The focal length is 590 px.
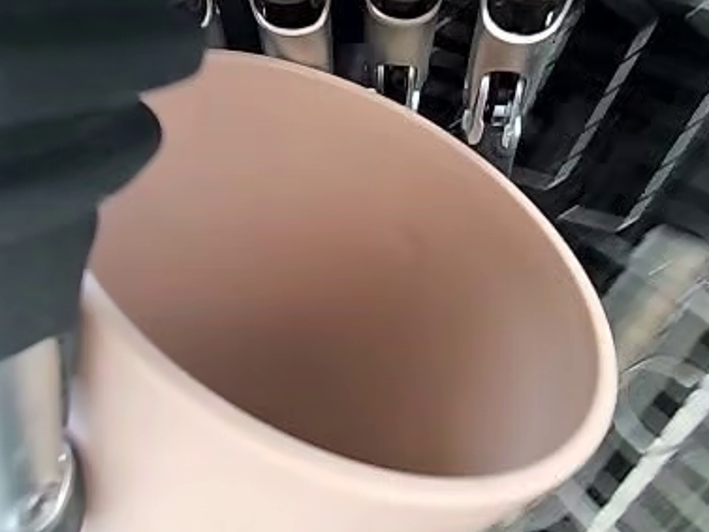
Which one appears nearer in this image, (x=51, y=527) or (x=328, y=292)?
(x=51, y=527)

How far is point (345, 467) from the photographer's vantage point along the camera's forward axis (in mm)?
71

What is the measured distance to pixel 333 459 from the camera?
0.071m

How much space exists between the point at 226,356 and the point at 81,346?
81mm

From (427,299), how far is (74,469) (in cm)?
8.7

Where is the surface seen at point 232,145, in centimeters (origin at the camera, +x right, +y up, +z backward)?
(-2.7, 2.6, -12.9)

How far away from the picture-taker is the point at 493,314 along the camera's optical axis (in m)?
0.135

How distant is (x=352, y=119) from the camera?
133 mm

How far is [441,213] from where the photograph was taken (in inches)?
5.48

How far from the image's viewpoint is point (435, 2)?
131 millimetres

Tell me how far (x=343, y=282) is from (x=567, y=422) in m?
0.067

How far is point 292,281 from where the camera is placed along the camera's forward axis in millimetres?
151

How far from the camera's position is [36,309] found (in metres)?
0.061

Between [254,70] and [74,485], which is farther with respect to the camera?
[254,70]

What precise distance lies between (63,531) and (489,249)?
95 mm

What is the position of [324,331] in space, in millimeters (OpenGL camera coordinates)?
(-8, -17, -157)

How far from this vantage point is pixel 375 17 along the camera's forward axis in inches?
5.16

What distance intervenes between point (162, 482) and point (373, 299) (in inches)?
3.20

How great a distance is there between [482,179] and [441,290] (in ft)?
0.096

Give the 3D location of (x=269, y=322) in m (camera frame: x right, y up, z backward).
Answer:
(-0.022, -0.015, -0.154)
